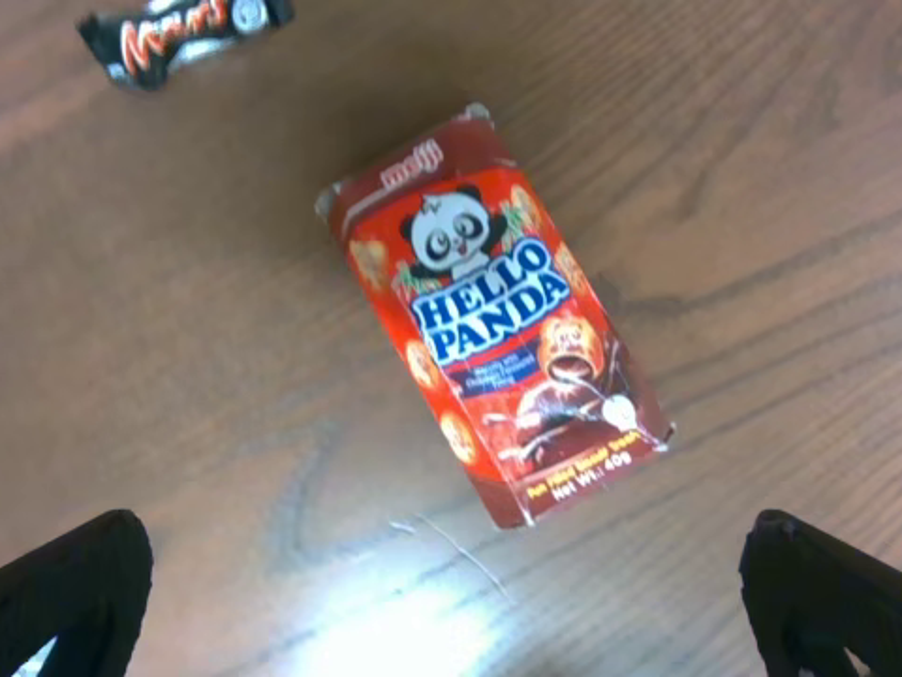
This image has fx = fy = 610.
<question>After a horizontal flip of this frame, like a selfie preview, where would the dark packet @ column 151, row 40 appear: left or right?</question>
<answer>right</answer>
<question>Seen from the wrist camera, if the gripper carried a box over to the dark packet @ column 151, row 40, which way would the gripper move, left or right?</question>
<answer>left</answer>
